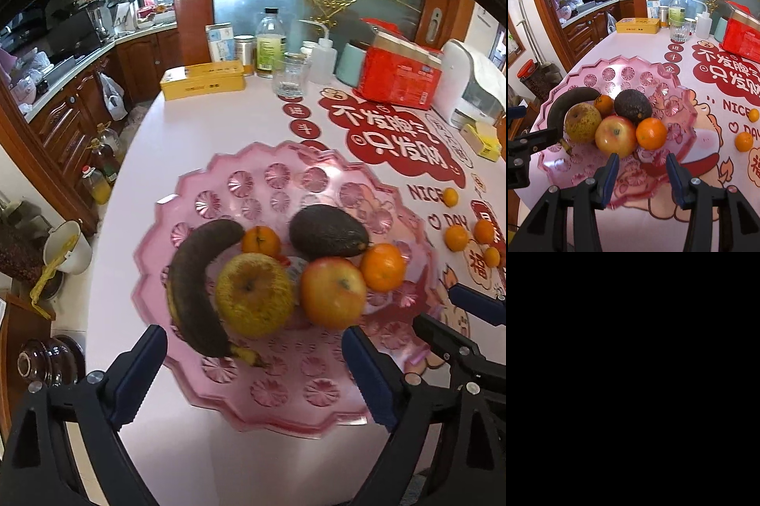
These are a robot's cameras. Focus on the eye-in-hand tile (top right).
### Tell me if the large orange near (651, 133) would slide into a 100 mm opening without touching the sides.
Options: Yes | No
Yes

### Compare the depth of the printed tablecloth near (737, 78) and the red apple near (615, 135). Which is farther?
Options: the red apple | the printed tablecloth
the printed tablecloth

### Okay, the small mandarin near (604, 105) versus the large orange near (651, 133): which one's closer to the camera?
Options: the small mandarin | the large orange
the large orange

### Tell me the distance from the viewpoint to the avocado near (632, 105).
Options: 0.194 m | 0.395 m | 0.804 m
0.194 m

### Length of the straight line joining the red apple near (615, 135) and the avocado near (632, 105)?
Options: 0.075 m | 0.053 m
0.053 m

